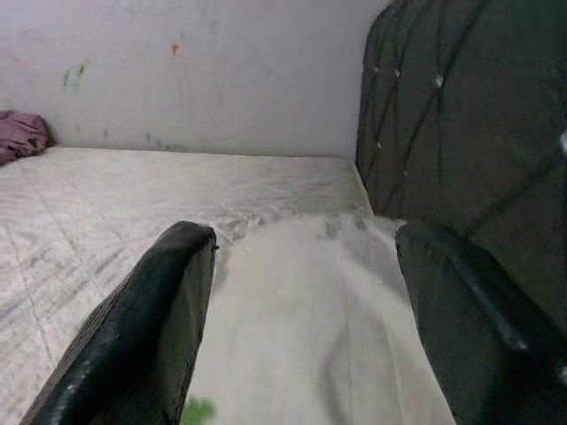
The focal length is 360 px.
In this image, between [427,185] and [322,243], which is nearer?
[322,243]

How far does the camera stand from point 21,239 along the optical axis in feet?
2.60

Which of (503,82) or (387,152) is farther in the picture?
(387,152)

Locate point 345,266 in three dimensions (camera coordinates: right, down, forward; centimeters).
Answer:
(6.6, 6.2, 39.3)

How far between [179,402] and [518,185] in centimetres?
33.1

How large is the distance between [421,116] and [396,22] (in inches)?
13.81

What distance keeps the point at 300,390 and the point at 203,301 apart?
0.659ft

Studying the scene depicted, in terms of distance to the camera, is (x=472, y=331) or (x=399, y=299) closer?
(x=472, y=331)

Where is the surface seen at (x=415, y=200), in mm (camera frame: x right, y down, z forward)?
(216, -15, 599)

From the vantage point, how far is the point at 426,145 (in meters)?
0.56

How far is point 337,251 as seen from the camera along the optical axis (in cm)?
42.7

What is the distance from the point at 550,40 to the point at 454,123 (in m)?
0.17

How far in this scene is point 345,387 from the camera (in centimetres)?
25.6

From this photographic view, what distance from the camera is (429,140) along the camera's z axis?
0.55 metres

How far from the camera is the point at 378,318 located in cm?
31.6

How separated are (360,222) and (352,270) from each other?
15.1 centimetres

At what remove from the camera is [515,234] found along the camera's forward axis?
31.0 centimetres

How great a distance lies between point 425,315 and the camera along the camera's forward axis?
0.09 m

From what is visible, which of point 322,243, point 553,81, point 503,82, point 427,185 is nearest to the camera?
point 553,81

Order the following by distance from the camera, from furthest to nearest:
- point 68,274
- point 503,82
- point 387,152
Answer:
point 387,152 → point 68,274 → point 503,82

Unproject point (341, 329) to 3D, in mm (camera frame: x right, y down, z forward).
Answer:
(48, 102, 306)

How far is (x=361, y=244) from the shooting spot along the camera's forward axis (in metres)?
0.45

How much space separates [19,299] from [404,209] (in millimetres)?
680
